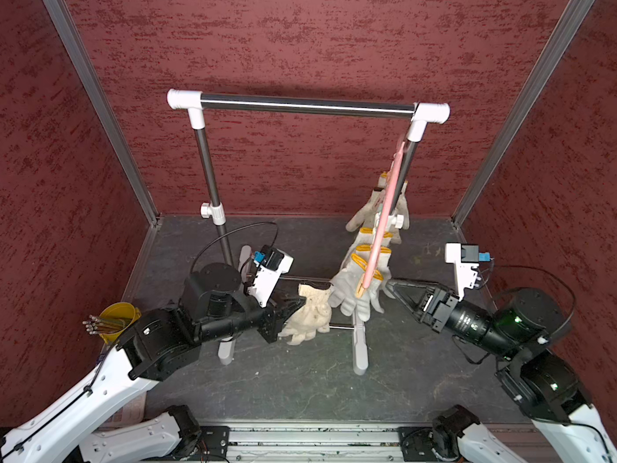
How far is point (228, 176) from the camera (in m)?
1.114
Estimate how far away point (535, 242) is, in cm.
88.5
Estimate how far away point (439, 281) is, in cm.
105.7
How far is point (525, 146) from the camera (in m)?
0.924
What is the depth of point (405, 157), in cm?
55.8
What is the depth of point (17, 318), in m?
0.654
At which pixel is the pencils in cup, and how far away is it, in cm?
(94, 325), 75.4 cm
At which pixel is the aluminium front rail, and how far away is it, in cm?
(297, 444), 76.6 cm
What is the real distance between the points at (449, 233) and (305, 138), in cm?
64.8
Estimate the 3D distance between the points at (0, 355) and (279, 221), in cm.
85.5
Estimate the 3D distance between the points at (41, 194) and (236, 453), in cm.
73.7
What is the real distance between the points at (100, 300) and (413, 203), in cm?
111.4
